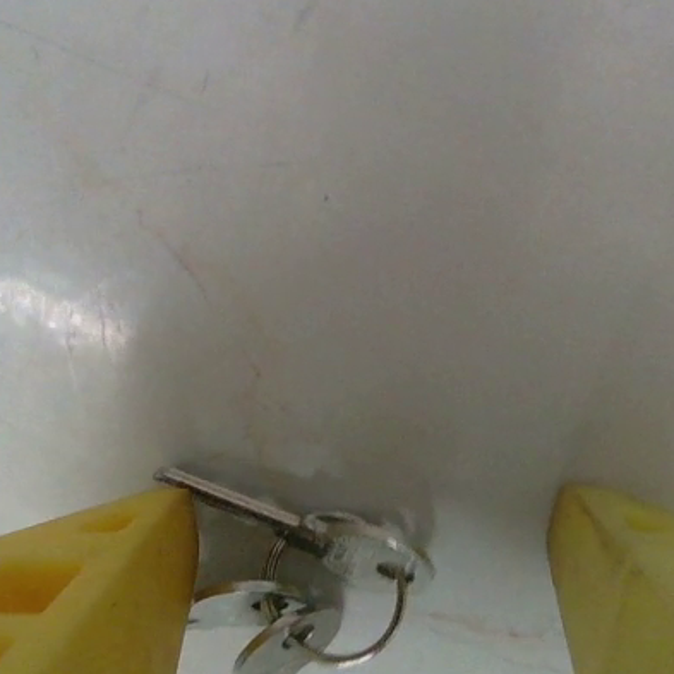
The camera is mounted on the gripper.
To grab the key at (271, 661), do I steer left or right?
left
